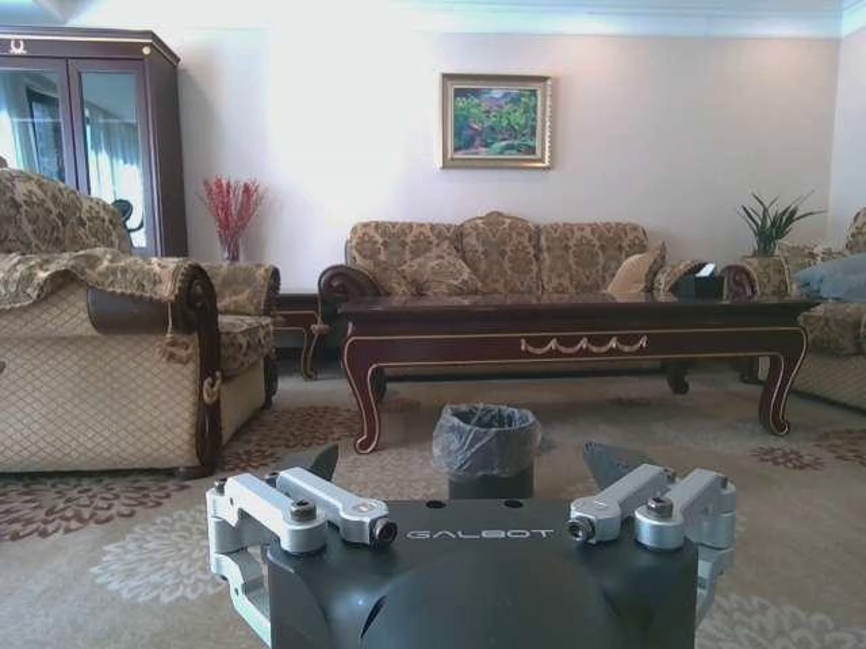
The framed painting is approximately 78 cm in width.
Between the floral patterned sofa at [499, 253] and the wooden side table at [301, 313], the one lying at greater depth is the floral patterned sofa.
